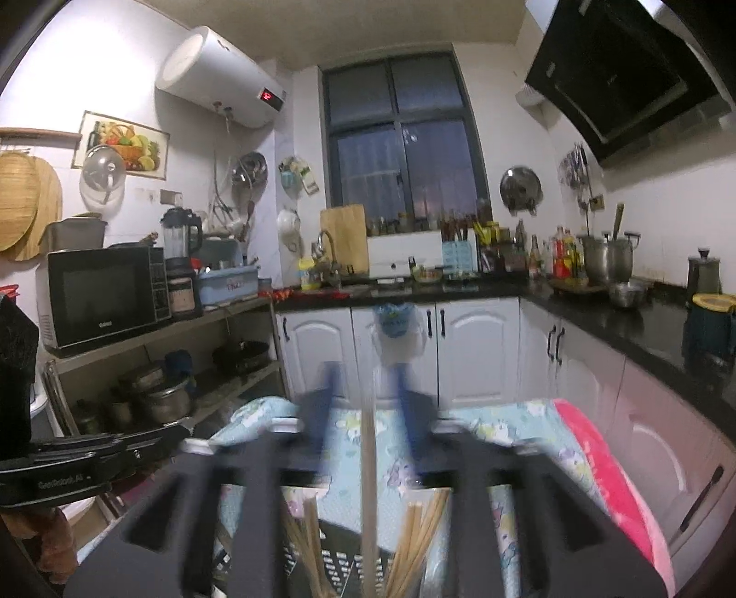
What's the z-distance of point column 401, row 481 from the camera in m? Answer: 0.38
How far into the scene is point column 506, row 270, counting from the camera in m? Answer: 1.55
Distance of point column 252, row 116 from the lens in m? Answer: 1.42
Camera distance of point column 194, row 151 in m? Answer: 1.24
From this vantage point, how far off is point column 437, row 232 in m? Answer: 1.75
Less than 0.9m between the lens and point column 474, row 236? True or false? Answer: false
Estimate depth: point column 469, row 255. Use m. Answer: 1.69
